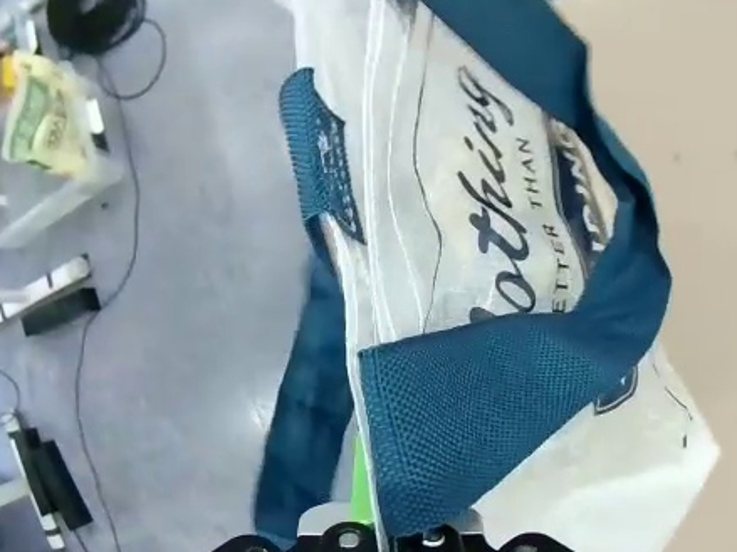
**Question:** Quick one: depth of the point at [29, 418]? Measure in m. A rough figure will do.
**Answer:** 1.8 meters

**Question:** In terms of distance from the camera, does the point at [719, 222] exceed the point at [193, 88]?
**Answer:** no

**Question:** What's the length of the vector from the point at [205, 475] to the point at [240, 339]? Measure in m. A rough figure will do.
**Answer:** 0.4 meters

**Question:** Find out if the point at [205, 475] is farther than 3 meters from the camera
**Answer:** no

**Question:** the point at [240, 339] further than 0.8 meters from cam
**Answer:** yes

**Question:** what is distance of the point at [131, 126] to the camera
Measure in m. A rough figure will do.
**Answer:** 1.6 meters

